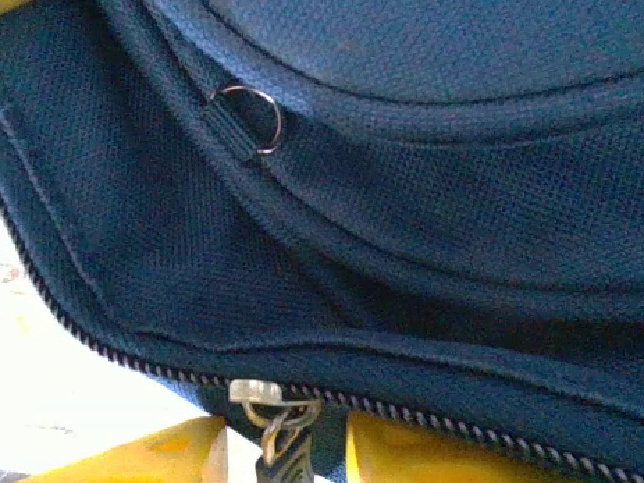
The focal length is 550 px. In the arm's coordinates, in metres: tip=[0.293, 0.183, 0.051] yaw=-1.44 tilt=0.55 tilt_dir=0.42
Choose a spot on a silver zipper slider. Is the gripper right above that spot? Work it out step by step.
Silver zipper slider: at (285, 476)
Going straight down, the gripper lands at: (289, 440)
Gap right in the picture ≈ -0.001 m
Gap up in the picture ≈ -0.008 m
Picture right, in the arm's axes = (cos(yaw), sin(yaw)) = (cos(-1.44), sin(-1.44)) = (0.130, -0.991)
Picture up, in the arm's axes = (-sin(yaw), cos(yaw)) = (0.991, 0.130)
Move = gap right × picture right + gap up × picture up = -0.001 × (0.130, -0.991) + (-0.008) × (0.991, 0.130) = (-0.008, 0.000) m
Target = tip + move = (0.293, 0.183) + (-0.008, 0.000) = (0.285, 0.183) m
Distance to move = √((-0.008)² + 0.000²) = 0.008 m
Lined up (within 0.02 m)? 0.008 < 0.02, so yes
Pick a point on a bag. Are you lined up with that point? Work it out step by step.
Bag: at (334, 247)
Going straight down, the gripper lands at: (289, 440)
Gap right in the picture ≈ 0.009 m
Gap up in the picture ≈ 0.032 m
Picture right, in the arm's axes = (cos(yaw), sin(yaw)) = (cos(-1.44), sin(-1.44)) = (0.130, -0.991)
Picture up, in the arm's axes = (-sin(yaw), cos(yaw)) = (0.991, 0.130)
Move = gap right × picture right + gap up × picture up = 0.009 × (0.130, -0.991) + 0.032 × (0.991, 0.130) = (0.033, -0.005) m
Target = tip + move = (0.293, 0.183) + (0.033, -0.005) = (0.326, 0.178) m
Distance to move = √(0.033² + (-0.005)²) = 0.033 m
Lined up (within 0.02 m)? 0.033 ≥ 0.02, so no
